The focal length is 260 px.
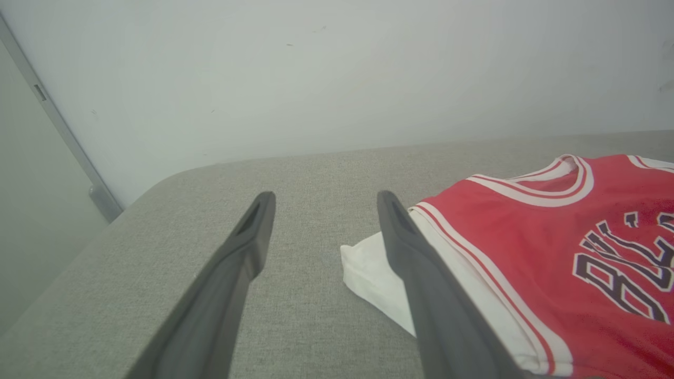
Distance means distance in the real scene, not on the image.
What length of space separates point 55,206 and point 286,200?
26.95 inches

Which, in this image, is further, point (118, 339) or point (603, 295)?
point (118, 339)

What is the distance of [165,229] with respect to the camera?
0.312m

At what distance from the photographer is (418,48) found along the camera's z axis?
0.520 meters

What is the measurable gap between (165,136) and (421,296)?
0.745 m

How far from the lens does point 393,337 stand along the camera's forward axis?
17.6 centimetres

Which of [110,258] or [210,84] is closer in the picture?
[110,258]

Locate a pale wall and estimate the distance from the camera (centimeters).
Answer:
[337, 79], 55.6 centimeters

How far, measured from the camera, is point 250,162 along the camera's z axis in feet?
1.479

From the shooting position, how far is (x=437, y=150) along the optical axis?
398 millimetres

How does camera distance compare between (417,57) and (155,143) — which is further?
(155,143)

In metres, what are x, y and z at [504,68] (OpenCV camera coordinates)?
(0.363, -0.244, 0.535)

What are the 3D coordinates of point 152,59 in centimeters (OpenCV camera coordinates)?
(-39.5, -26.7, 54.2)

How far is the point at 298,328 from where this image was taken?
0.621 ft

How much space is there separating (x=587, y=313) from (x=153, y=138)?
82.1 cm

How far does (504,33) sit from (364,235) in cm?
53.0

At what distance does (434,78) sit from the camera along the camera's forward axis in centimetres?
55.0

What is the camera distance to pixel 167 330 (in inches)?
2.15
